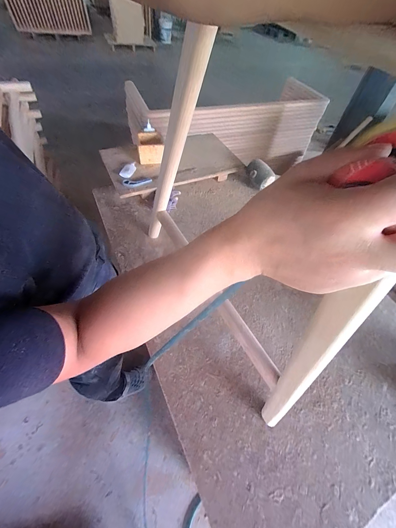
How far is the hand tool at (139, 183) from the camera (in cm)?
88.6
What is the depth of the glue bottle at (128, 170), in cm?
92.9
